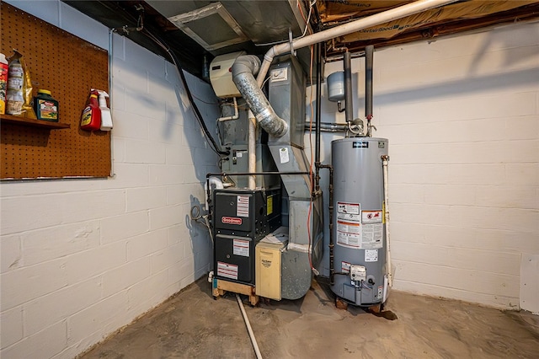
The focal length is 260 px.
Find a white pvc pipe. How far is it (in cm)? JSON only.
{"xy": [386, 218], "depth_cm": 219.9}
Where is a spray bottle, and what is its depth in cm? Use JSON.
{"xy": [92, 113], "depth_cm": 177.6}
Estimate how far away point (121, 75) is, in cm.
205.6
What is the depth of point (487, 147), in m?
2.296
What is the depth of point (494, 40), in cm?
226.9
